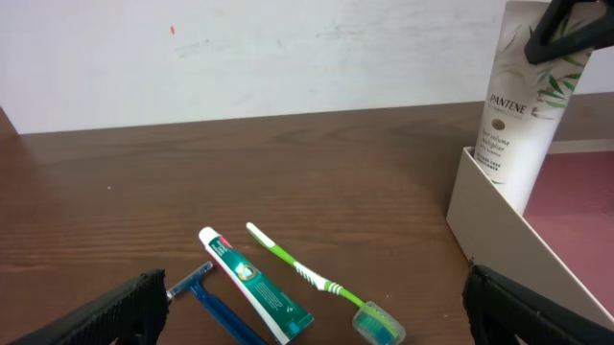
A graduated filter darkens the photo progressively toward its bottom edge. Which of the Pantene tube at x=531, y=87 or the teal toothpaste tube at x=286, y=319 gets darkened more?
The teal toothpaste tube.
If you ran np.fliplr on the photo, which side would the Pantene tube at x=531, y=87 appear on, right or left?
Left.
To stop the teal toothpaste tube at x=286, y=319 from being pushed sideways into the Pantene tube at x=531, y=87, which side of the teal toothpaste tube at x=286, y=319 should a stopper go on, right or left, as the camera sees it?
Right.
